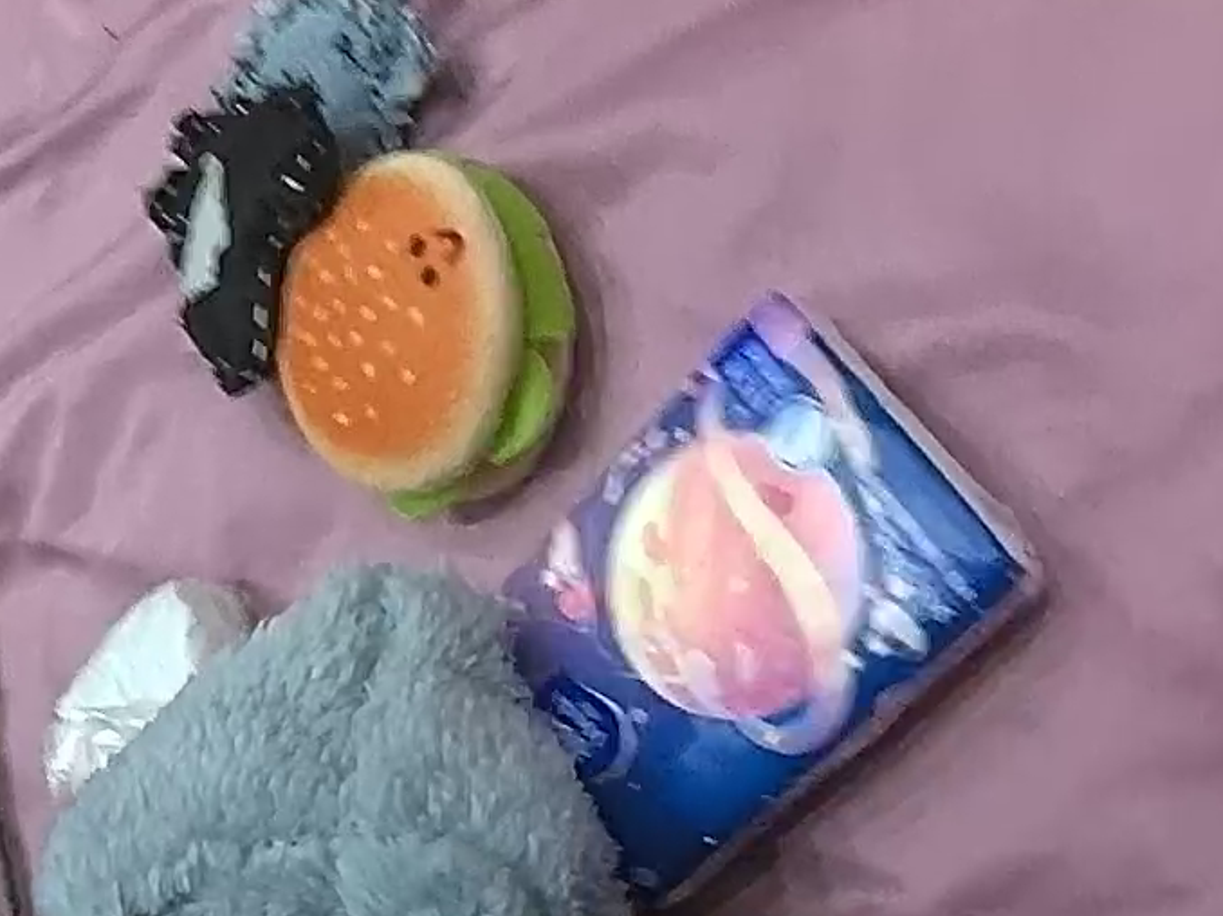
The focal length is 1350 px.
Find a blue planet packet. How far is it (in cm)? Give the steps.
Location: (781, 568)
Edges: (608, 469), (858, 747)
Apparent size = sqrt((858 - 608)^2 + (747 - 469)^2) = 374 px
Actual size: about 5.0 cm
Depth = focal length * actual size / apparent size = 1350 * 5.0 / 374 = 18.0 cm
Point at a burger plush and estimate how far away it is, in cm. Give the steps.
Location: (421, 316)
Edges: (337, 471), (520, 192)
Apparent size = sqrt((520 - 337)^2 + (471 - 192)^2) = 334 px
Actual size: about 5.3 cm
Depth = focal length * actual size / apparent size = 1350 * 5.3 / 334 = 21.4 cm
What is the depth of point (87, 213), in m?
0.333
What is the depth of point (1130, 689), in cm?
15.1
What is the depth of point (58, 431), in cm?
31.8
